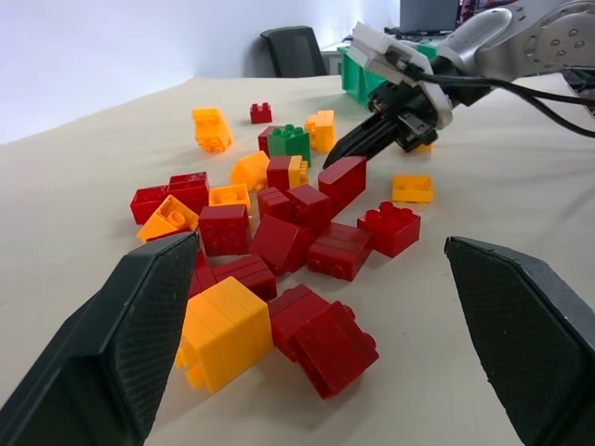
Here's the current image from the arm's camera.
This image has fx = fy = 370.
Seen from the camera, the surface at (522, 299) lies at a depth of 7 centimeters.
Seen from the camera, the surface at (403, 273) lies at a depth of 23 centimeters.
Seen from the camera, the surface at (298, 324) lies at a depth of 17 centimeters.
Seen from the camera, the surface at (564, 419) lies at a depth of 6 centimeters.
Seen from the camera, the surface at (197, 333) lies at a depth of 16 centimeters.
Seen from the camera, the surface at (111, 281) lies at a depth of 7 centimeters.
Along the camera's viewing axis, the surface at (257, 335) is 17 centimeters out.
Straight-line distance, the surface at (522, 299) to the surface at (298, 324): 12 centimeters.
